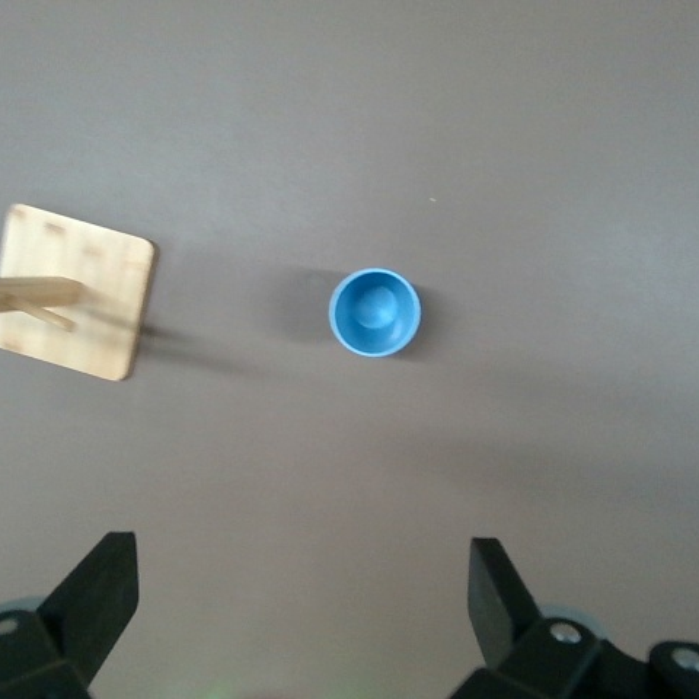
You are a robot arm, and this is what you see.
The axial distance from the jaws to the small light-blue plastic cup is 0.441 m.
Seen from the wrist camera, the small light-blue plastic cup is offset from the fingertips by 0.047 m right.
Looking through the wrist camera, the vertical separation between the gripper's forward line and the small light-blue plastic cup is 0.073 m up.
